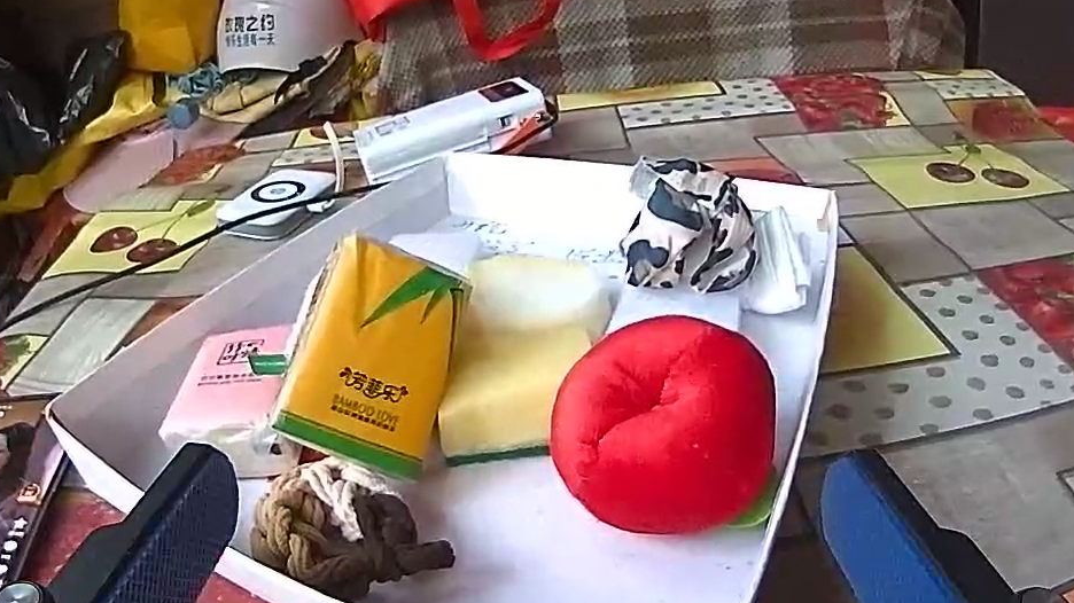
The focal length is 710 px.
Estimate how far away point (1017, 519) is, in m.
0.18
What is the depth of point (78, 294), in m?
0.39
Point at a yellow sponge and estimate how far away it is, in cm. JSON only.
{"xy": [503, 374], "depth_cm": 24.1}
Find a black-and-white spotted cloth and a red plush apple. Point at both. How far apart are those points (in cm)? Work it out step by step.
Black-and-white spotted cloth: pixel (694, 229), depth ≈ 29.3 cm
Red plush apple: pixel (662, 421), depth ≈ 18.7 cm
Offset in the image plane ≈ 6.7 cm
Depth offset = 29.3 - 18.7 = 10.6 cm
Straight-line distance = sqrt(offset in the image plane^2 + depth offset^2) = sqrt(6.7^2 + 10.6^2) = 12.5 cm
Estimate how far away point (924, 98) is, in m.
0.58
